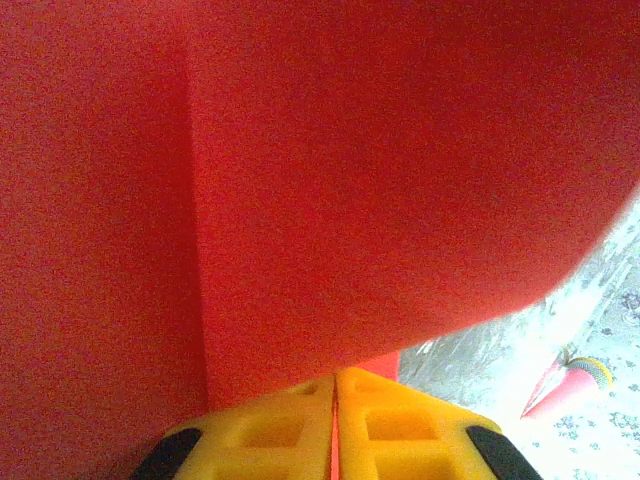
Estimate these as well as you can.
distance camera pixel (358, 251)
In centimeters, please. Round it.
9
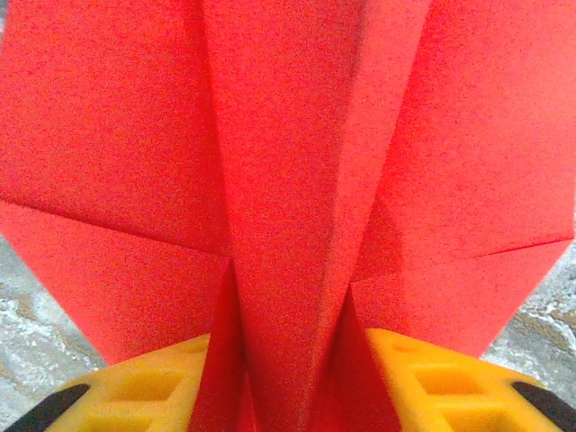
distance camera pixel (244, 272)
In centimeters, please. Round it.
8
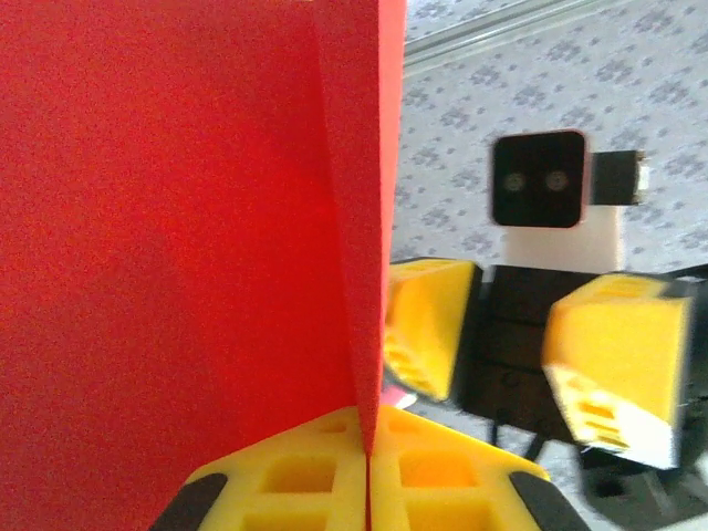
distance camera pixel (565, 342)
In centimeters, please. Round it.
10
